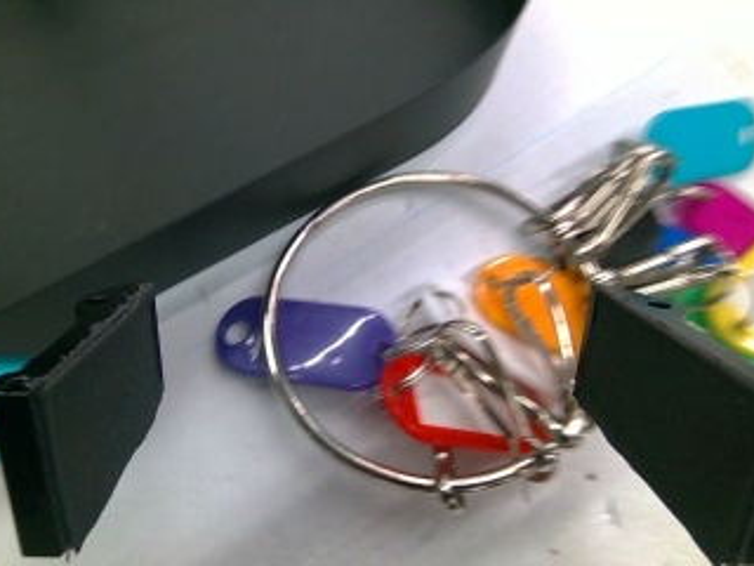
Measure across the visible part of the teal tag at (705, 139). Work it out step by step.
True size ≈ 2.1 cm
Endpoints: (699, 105), (713, 177)
Size in pixels = sqrt((713 - 699)^2 + (177 - 105)^2) = 73 px
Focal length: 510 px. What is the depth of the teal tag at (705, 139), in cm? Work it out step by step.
Depth = focal length * true size / size in pixels = 510 * 2.1 / 73 = 14.7 cm
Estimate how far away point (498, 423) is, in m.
0.112
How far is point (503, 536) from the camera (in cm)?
12.1
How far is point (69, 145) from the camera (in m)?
0.160
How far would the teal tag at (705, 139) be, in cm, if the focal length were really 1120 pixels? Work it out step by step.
Depth = focal length * true size / size in pixels = 1120 * 2.1 / 73 = 32.2 cm
